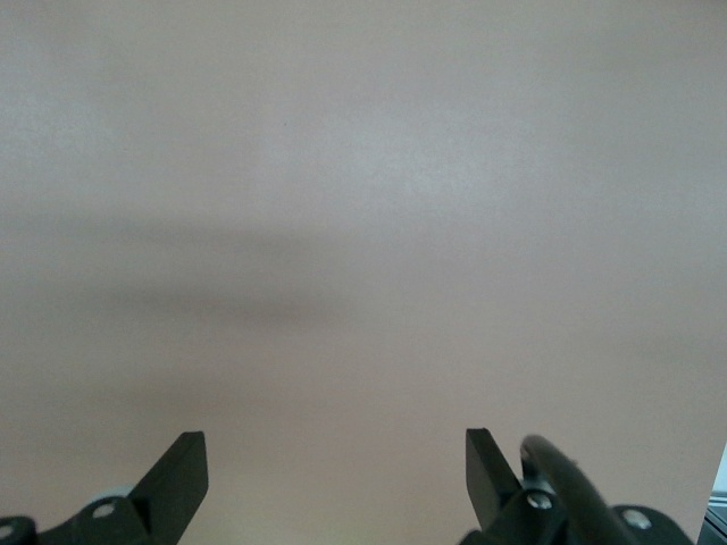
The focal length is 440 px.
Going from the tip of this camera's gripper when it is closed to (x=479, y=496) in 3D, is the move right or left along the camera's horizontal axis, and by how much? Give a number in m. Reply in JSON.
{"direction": "right", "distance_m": 0.046}

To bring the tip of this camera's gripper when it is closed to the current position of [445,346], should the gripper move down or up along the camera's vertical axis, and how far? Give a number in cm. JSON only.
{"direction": "down", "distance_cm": 4.5}

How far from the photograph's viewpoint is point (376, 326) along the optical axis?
2.037 feet

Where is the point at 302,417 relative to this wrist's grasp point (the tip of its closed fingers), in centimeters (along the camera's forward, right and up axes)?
(47.6, -8.2, -14.9)

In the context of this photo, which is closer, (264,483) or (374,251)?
(374,251)

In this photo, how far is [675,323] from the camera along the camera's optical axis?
2.111 ft

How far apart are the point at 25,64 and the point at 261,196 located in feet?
1.048

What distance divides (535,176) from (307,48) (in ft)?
1.122

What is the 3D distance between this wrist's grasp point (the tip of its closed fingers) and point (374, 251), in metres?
0.446

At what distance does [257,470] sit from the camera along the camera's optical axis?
652 millimetres

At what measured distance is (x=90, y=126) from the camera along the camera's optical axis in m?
0.547

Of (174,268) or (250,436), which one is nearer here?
(174,268)

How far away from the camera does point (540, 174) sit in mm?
594

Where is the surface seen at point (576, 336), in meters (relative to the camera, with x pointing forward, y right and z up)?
(0.640, 0.307, -0.091)

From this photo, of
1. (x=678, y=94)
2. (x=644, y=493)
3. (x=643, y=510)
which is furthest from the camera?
(x=644, y=493)

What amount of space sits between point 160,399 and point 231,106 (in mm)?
415

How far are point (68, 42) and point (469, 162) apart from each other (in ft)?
1.704

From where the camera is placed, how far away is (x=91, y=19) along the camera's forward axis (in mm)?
525

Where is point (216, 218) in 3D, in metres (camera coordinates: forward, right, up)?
(0.579, -0.198, 0.074)

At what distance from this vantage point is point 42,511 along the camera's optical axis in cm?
64.5

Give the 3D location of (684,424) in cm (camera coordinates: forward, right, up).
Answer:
(67.7, 49.5, -23.3)

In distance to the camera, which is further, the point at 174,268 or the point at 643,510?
the point at 174,268

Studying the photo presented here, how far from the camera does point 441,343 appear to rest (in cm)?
63.1

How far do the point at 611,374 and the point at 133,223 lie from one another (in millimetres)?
712

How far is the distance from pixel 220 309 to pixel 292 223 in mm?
155

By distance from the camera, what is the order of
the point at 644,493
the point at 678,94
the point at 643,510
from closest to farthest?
1. the point at 643,510
2. the point at 678,94
3. the point at 644,493

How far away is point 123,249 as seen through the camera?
579 millimetres
